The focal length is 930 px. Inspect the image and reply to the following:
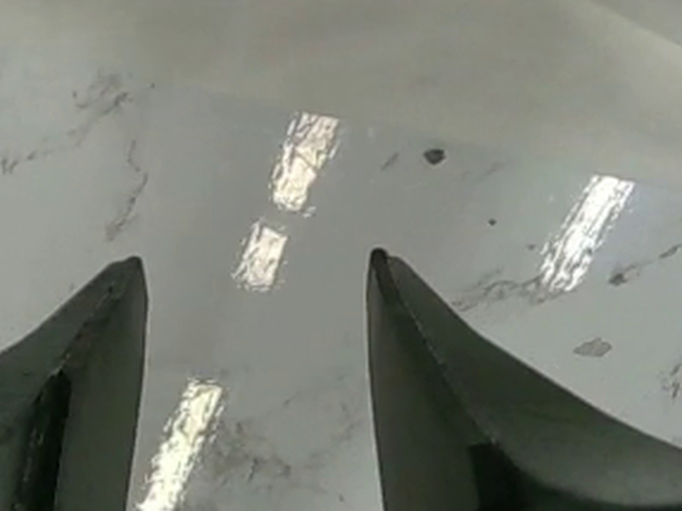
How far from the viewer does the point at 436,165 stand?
0.783 feet

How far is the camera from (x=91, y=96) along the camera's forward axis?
0.211 metres

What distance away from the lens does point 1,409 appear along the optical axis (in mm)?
85

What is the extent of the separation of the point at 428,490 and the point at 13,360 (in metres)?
0.045

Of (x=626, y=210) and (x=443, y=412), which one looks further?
(x=626, y=210)

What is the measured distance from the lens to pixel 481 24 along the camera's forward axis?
22.1 cm

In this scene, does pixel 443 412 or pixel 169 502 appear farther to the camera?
pixel 169 502

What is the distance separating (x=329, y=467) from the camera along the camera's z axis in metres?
0.291

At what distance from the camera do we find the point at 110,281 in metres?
0.133

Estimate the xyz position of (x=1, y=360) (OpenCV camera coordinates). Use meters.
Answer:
(-0.036, 0.011, 0.098)

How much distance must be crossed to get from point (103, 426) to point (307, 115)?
0.130m

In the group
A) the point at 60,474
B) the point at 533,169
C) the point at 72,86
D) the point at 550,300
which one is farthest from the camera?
the point at 550,300

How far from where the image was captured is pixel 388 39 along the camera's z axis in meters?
0.218

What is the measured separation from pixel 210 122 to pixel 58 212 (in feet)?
0.146

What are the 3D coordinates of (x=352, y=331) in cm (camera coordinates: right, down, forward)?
(0.3, 2.1, 26.4)

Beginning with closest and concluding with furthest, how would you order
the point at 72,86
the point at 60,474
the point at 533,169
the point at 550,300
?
the point at 60,474 < the point at 72,86 < the point at 533,169 < the point at 550,300

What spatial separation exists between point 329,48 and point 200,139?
38 millimetres

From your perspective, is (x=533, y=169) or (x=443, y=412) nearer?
(x=443, y=412)

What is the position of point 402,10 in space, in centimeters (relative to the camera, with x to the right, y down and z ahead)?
(1.4, -5.7, 21.5)

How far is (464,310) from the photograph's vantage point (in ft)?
0.877

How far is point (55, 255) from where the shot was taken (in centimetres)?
23.3

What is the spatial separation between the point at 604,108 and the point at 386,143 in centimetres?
5.7

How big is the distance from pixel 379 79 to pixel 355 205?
3.5 cm
